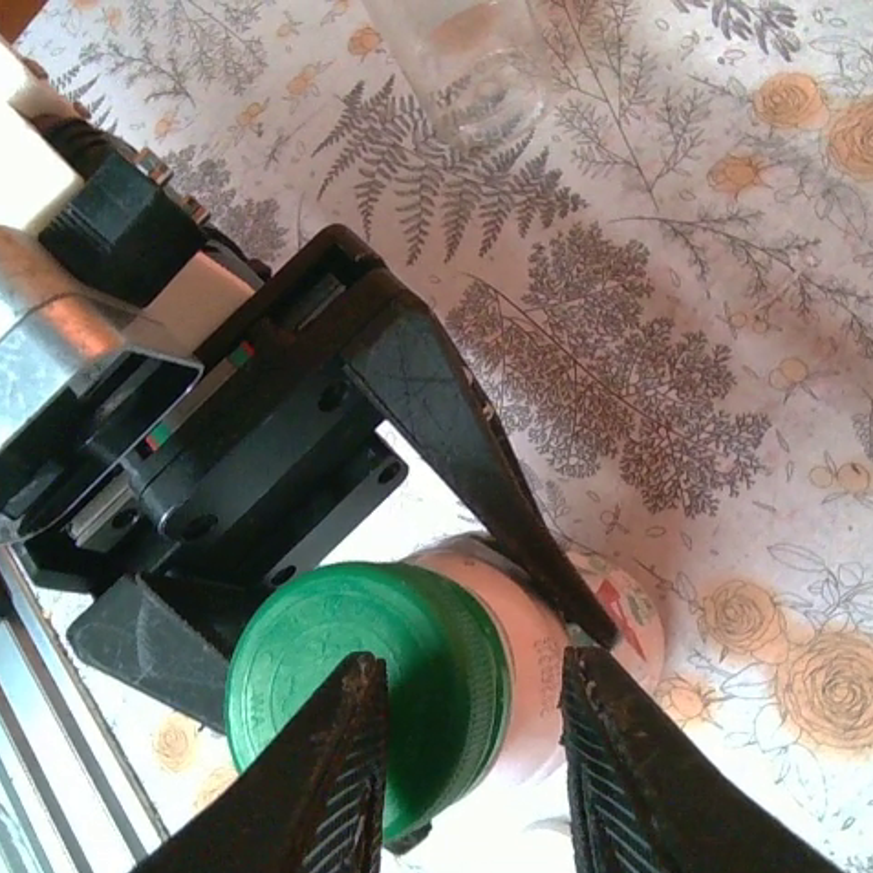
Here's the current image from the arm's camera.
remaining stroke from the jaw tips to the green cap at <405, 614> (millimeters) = 7
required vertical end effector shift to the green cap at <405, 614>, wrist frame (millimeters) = up 6
